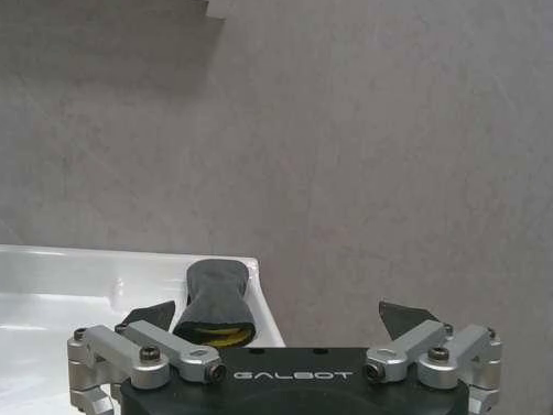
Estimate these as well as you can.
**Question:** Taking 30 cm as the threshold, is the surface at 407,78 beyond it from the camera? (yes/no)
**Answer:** Yes

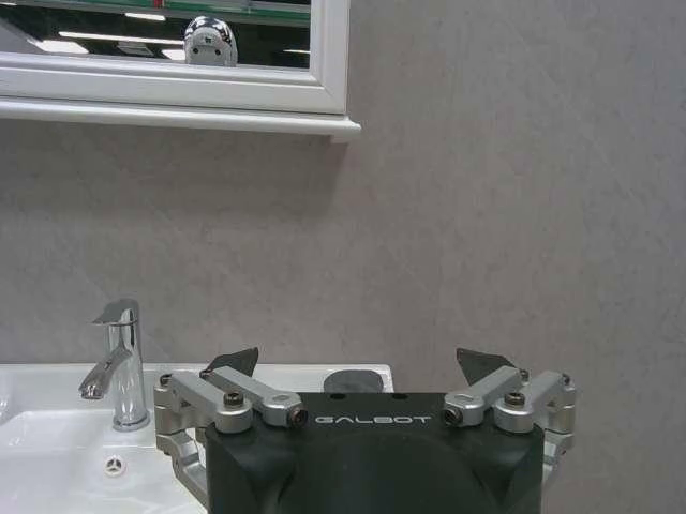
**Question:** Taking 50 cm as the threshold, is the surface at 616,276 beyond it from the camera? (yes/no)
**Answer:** Yes

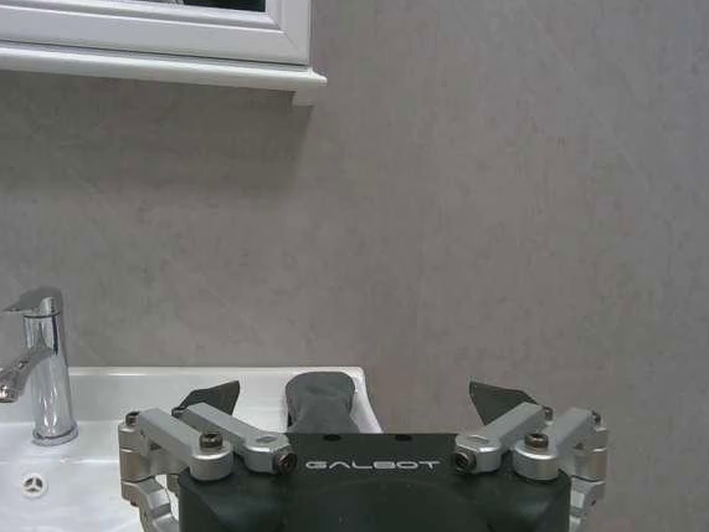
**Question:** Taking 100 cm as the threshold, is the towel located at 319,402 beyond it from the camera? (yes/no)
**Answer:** No

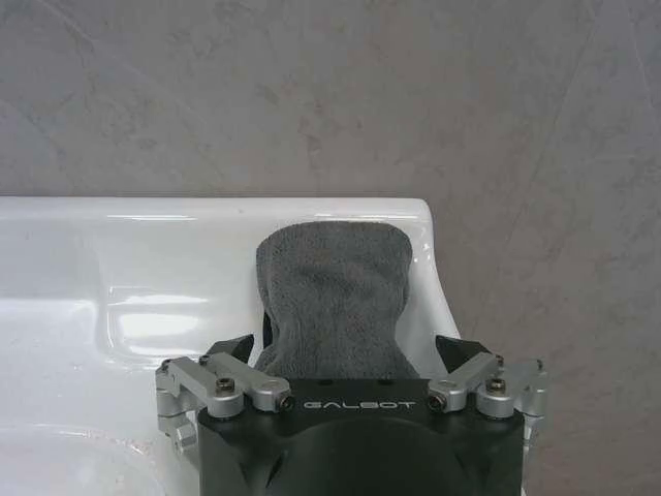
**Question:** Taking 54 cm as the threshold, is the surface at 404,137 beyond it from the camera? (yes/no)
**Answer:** No

